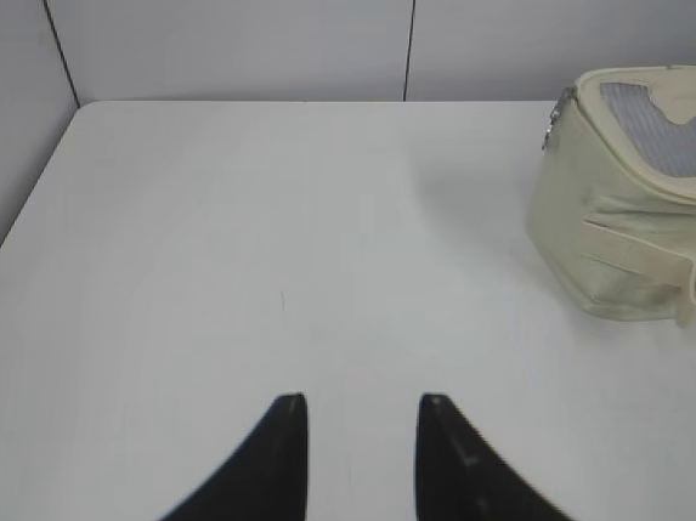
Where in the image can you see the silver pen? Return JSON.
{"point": null}
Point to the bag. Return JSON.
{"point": [639, 231]}
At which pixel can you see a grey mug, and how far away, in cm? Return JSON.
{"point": null, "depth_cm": null}
